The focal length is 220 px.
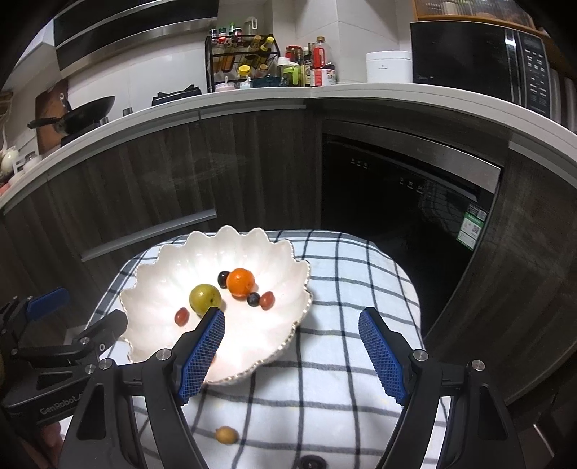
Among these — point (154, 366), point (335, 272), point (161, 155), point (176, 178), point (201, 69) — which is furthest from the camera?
point (201, 69)

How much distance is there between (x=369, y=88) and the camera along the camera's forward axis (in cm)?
40.4

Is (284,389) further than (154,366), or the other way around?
(284,389)

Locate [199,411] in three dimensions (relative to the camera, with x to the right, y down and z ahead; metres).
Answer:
(-0.110, 0.194, 0.195)

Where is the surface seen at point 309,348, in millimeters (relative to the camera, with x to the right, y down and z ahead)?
(22, 130, 271)

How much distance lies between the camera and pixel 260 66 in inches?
29.18

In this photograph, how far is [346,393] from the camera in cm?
21.4

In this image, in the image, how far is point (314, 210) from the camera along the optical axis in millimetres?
927

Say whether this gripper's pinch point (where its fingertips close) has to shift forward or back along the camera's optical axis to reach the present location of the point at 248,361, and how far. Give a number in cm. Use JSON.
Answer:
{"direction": "forward", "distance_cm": 11.7}

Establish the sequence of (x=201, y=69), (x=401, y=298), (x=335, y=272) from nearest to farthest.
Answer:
(x=401, y=298), (x=335, y=272), (x=201, y=69)

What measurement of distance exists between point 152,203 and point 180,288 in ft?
1.440

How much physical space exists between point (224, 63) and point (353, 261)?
3.550 ft

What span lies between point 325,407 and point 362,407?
0.043 metres

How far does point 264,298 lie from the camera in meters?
0.319

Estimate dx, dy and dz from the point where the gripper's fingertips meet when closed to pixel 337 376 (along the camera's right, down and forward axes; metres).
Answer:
(0.054, 0.118, 0.104)

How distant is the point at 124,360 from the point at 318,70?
3.298 feet

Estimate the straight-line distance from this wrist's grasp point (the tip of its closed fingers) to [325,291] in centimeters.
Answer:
23.0

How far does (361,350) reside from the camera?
25.9 cm

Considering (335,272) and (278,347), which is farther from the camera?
(335,272)

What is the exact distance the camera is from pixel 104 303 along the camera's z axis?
1.025 ft

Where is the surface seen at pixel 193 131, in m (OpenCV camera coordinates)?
(-0.301, -0.357, 0.563)

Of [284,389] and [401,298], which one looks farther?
[401,298]

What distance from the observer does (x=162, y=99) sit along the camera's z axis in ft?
1.921

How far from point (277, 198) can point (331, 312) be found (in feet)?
1.948

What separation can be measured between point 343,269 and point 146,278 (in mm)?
344

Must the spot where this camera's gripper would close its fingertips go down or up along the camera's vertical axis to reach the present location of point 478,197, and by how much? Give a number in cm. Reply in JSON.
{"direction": "up", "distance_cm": 13.2}

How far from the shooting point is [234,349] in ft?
0.876
